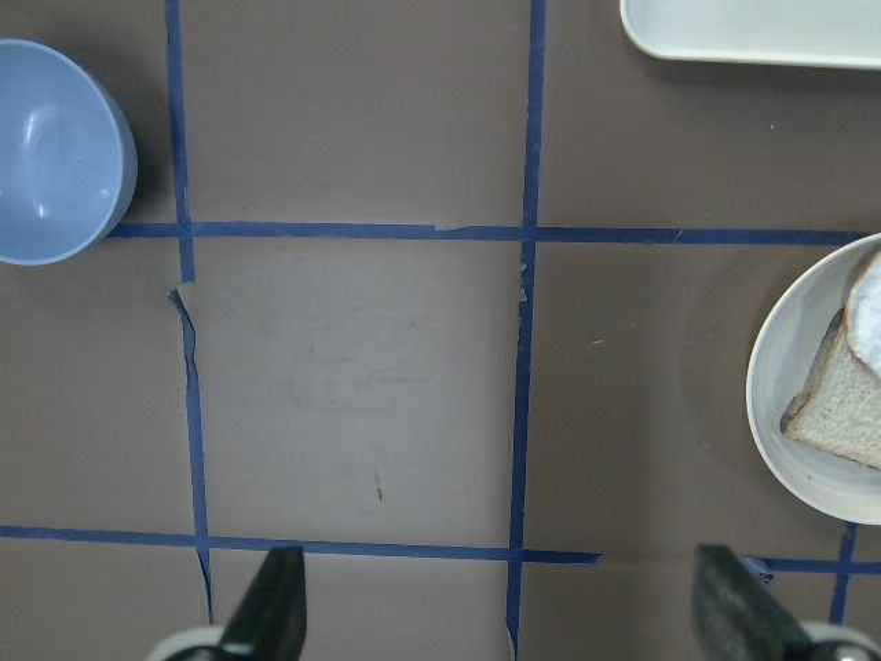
How far must the end effector move forward until its tips are level with the bread seen at column 833, row 416? [centimeters] Format: JSON -> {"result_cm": 26.9}
For alignment with the bread seen at column 833, row 416, what lateral step should the arm take? [centimeters] Format: JSON Positive means right. -> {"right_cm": 24.8}
